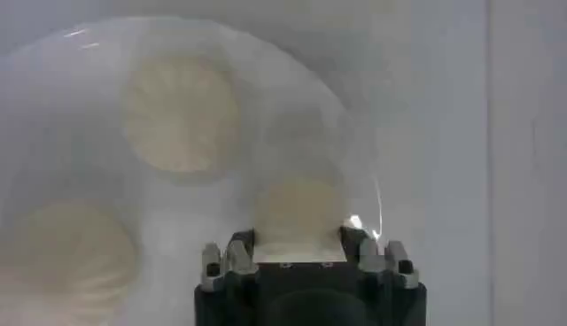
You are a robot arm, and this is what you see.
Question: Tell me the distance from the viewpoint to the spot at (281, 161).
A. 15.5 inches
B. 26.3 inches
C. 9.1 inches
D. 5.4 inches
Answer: C. 9.1 inches

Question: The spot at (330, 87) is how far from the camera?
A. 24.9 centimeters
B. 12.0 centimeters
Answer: A. 24.9 centimeters

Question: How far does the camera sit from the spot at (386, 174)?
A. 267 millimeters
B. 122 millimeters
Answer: A. 267 millimeters

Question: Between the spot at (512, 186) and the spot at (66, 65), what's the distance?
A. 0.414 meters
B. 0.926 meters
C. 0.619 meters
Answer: A. 0.414 meters

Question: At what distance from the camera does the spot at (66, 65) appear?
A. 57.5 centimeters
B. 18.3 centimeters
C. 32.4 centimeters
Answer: B. 18.3 centimeters

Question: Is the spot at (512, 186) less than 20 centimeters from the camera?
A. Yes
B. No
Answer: B. No

